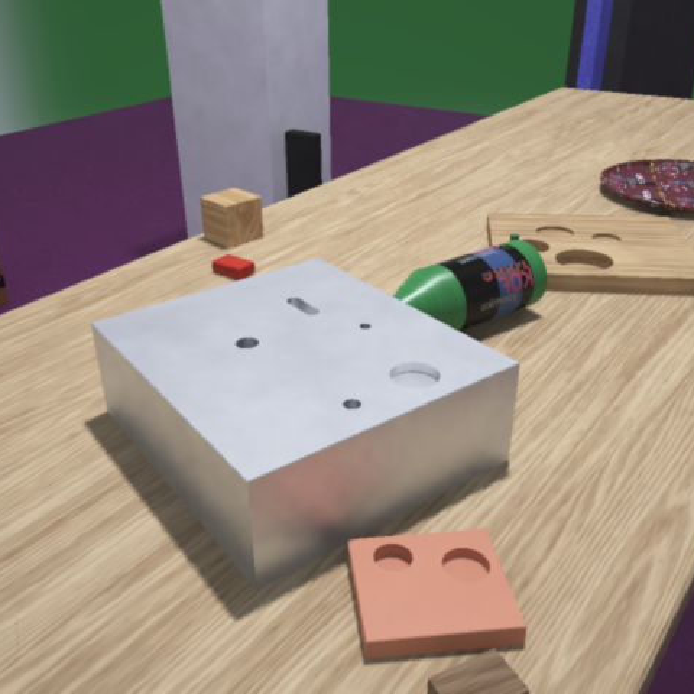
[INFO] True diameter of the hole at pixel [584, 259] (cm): 4.9
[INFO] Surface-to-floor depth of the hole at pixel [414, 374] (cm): 0.6
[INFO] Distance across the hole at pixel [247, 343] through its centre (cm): 1.4
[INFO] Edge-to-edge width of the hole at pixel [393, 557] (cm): 1.9
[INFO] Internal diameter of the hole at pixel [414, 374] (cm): 2.7
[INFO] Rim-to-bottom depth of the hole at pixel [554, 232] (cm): 0.4
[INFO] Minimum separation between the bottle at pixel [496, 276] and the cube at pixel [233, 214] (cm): 23.3
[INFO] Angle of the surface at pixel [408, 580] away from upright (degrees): 90
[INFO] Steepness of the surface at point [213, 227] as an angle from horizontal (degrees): 90
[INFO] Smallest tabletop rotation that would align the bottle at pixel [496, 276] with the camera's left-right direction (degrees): 35
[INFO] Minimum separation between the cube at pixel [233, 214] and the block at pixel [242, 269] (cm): 4.2
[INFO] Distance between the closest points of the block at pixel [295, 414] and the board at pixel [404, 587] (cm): 0.7
